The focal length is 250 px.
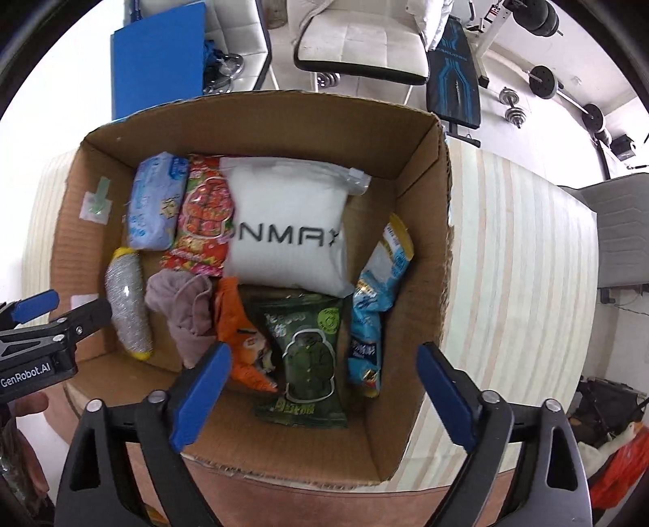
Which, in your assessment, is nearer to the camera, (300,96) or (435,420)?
(300,96)

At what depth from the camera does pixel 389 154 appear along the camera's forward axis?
0.596ft

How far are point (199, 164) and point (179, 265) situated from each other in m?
0.100

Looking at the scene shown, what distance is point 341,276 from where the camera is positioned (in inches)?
7.69

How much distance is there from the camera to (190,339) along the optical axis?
194 mm

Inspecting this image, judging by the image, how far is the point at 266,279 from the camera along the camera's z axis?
7.46 inches

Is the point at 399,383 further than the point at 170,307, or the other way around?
the point at 170,307

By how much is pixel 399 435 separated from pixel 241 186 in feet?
0.697

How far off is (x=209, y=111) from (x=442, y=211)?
17.4cm

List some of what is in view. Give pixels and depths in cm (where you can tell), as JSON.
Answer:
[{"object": "white pouch", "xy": [288, 230], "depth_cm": 17.4}, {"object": "blue snack bag", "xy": [378, 284], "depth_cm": 19.4}, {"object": "green bag", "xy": [308, 356], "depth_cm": 18.6}, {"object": "open cardboard box", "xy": [430, 243], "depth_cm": 14.5}, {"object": "blue panel", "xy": [158, 61]}, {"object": "striped pale table", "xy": [520, 258], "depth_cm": 23.6}]

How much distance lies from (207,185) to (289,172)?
3.32 inches

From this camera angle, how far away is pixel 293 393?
17.6 centimetres

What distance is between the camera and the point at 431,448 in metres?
0.238

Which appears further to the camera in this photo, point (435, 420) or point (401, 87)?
point (401, 87)

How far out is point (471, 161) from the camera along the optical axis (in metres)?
0.237

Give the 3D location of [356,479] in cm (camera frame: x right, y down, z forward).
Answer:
(2.3, 13.8, 12.6)

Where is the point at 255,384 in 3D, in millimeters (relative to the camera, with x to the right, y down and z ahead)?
(-51, 83, 173)

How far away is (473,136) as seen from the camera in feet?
3.086
